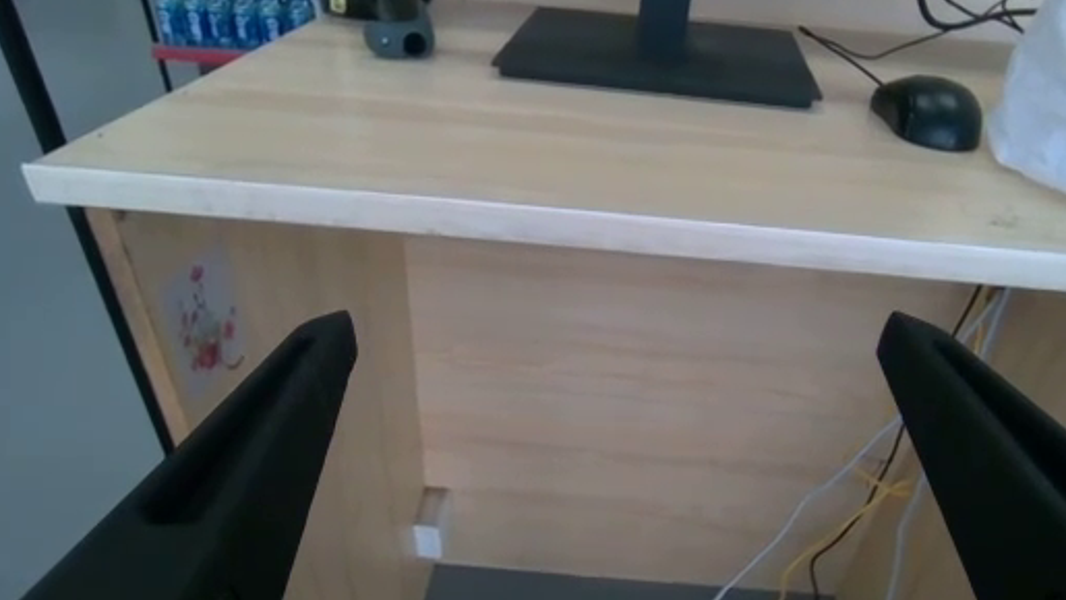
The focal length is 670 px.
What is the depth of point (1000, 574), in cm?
9.2
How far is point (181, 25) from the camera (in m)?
1.583
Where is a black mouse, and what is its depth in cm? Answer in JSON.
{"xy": [926, 106], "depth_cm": 41.8}
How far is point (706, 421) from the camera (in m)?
0.970
